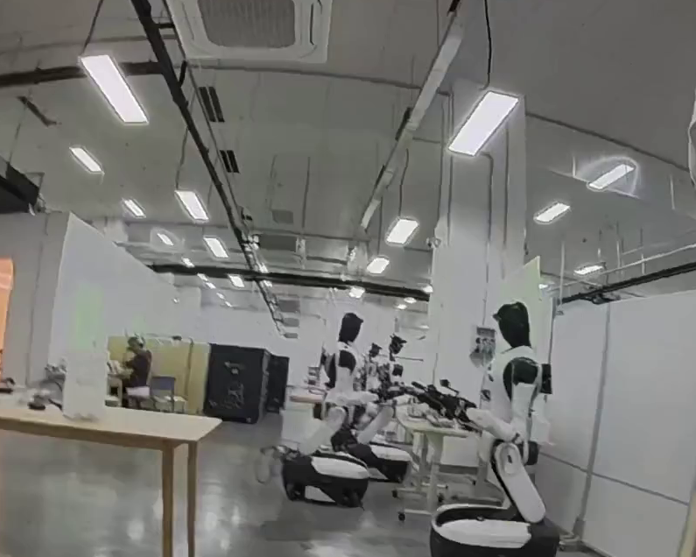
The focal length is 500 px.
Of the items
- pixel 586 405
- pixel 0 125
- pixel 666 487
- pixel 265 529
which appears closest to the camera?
pixel 666 487

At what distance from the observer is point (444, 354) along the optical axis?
5994 mm

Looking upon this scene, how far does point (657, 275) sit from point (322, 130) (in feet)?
20.665

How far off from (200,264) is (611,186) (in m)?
7.023

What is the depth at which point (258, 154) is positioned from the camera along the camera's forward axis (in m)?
8.461

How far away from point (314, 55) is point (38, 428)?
9.896ft

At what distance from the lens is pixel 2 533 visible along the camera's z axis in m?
2.028

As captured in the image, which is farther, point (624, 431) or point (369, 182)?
point (369, 182)

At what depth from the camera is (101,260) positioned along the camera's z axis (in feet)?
24.339

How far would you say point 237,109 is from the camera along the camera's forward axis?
24.693ft

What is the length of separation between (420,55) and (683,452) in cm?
531.2

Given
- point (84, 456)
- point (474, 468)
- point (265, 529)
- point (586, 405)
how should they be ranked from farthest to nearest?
point (474, 468) > point (84, 456) > point (586, 405) > point (265, 529)

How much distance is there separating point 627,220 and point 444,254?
420.4 cm

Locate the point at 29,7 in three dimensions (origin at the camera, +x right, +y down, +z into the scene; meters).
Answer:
(-3.480, -3.448, 4.614)

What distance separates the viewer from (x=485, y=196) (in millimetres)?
6463

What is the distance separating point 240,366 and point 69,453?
3826mm

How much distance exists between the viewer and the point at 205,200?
26.489ft

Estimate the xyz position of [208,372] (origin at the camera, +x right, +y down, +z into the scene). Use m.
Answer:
(-2.297, 1.507, 7.898)

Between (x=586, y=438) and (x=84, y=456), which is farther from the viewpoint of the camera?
(x=84, y=456)

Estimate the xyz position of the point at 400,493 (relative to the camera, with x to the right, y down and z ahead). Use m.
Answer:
(0.520, 1.976, 4.322)

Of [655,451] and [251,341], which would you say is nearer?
[655,451]

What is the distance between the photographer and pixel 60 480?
11.027 feet

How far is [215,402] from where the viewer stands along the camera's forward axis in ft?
25.629
